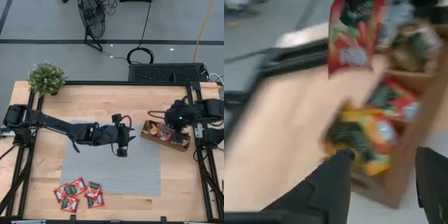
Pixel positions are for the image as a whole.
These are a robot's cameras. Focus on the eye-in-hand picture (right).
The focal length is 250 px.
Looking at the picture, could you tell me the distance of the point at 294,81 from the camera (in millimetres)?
519

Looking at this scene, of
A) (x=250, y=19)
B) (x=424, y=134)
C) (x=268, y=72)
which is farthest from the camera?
(x=250, y=19)

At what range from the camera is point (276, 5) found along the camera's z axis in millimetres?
3910

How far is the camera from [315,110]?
0.430m

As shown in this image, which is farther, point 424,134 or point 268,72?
point 268,72

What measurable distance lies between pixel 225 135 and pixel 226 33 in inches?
155.07

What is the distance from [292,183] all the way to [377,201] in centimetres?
12.6

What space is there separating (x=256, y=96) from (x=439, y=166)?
507mm

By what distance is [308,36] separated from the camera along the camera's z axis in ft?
2.088

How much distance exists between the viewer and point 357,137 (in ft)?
0.842

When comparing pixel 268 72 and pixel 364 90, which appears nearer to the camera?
pixel 364 90

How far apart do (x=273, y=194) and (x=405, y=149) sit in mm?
193

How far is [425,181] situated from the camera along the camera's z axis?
3.48 inches

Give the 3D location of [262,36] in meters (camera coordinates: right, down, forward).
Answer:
(-0.922, -0.950, 3.257)

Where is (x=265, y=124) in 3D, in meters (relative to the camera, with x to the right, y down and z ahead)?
(-0.124, 0.022, 0.466)

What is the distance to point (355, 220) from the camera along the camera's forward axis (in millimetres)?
275

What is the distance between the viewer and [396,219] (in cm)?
25.6
